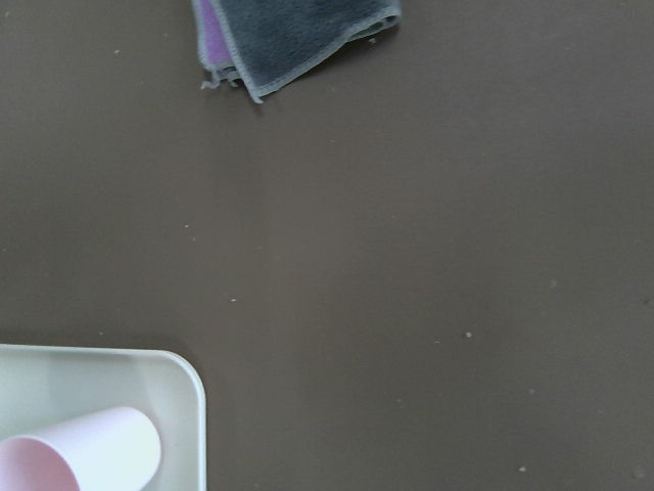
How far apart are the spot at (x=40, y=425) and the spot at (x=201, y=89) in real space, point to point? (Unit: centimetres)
around 27.9 cm
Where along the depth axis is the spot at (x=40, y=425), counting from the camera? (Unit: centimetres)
around 35.7 cm
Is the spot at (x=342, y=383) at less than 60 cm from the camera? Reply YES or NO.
YES
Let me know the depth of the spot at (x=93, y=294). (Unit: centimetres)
around 34.5 cm
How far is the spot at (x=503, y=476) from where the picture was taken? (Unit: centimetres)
around 27.0 cm
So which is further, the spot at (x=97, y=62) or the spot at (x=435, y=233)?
the spot at (x=97, y=62)
